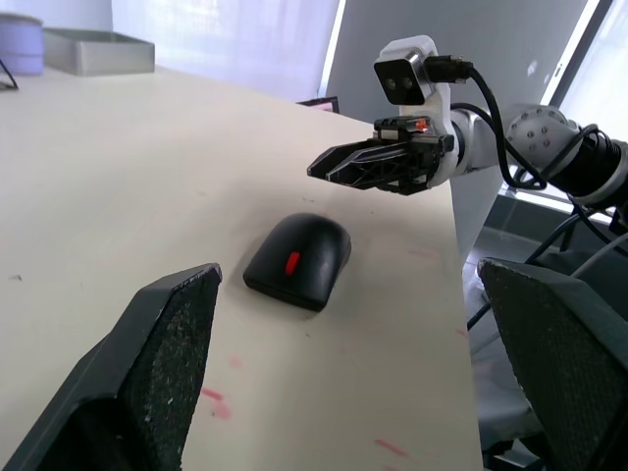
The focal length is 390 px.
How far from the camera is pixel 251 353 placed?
0.661 feet

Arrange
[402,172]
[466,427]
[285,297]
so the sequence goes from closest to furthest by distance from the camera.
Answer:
[466,427] < [285,297] < [402,172]

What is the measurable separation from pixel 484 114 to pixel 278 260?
0.22 m

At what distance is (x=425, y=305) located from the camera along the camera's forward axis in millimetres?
274

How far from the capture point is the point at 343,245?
11.32 inches

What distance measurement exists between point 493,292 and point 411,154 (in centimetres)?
20.5

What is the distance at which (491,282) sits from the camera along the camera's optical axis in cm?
9.8

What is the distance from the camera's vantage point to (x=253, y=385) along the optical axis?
0.607 ft

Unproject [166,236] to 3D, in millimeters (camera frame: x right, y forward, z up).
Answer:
(-107, 277, -1)

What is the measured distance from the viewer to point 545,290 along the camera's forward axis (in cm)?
7.7

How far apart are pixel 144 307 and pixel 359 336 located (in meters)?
0.18

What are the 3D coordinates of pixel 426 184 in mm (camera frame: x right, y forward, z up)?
(89, 310, 40)

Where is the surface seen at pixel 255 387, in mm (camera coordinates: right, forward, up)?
(-29, 184, -73)

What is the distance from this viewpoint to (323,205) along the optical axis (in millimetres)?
379

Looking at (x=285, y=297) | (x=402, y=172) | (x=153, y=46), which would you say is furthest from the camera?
(x=153, y=46)

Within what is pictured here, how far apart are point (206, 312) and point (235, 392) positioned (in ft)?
0.34

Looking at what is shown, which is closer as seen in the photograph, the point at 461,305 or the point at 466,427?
the point at 466,427

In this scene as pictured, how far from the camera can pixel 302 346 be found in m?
0.21

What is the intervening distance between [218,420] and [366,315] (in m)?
0.12

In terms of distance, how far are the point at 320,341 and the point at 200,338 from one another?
0.467 ft

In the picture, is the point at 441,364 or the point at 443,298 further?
the point at 443,298

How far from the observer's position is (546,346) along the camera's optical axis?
75 millimetres
